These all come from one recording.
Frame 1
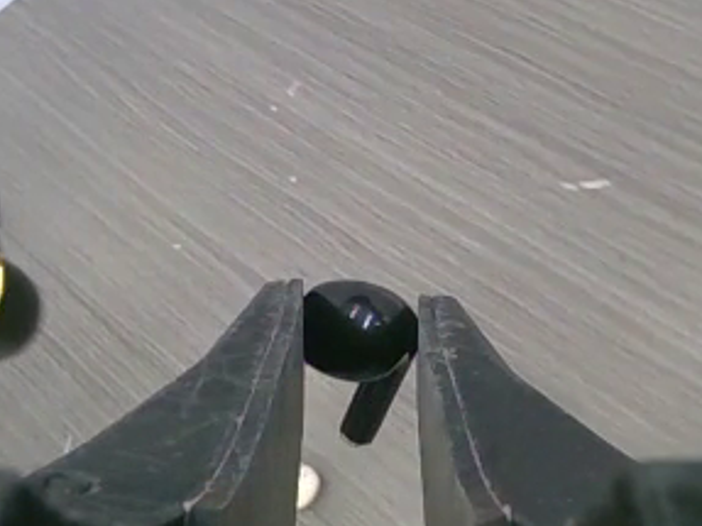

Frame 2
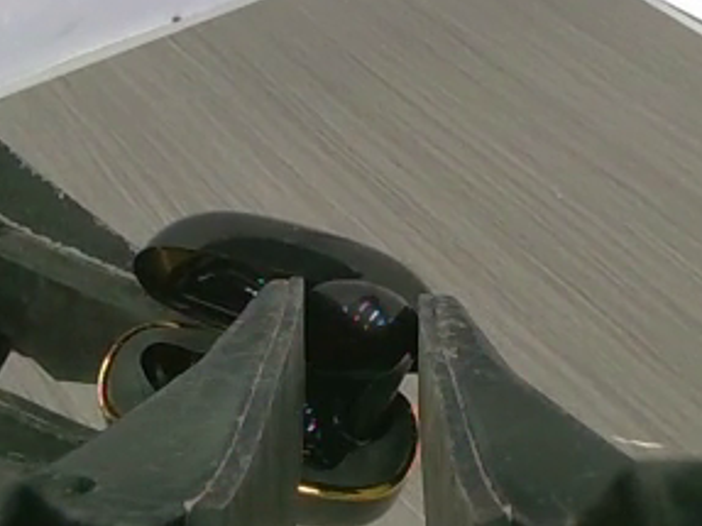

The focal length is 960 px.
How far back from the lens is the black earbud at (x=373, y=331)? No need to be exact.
145 mm.
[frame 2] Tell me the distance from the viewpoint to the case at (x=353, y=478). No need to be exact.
Roughly 156 mm.
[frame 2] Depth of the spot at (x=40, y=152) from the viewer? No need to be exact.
589 mm, roughly.
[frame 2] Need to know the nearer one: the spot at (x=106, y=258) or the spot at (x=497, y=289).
The spot at (x=106, y=258) is closer to the camera.
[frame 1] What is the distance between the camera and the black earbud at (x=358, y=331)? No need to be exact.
144 mm.
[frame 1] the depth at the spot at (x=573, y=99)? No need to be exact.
About 511 mm.
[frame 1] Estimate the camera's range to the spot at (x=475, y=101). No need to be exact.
The spot at (x=475, y=101) sits about 526 mm away.
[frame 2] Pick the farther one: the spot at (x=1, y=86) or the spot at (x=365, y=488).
The spot at (x=1, y=86) is farther.
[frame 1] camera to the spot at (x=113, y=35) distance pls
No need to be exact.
About 630 mm from the camera.
